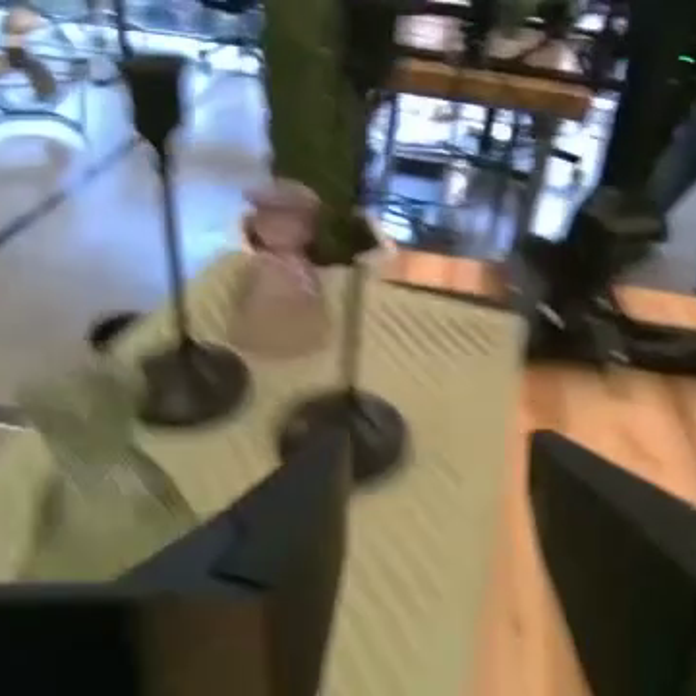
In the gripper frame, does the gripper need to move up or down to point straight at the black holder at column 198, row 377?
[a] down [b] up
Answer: [a]
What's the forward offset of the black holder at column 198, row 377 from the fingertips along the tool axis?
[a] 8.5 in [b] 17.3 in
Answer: [a]
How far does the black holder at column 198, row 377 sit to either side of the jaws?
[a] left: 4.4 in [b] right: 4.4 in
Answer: [a]
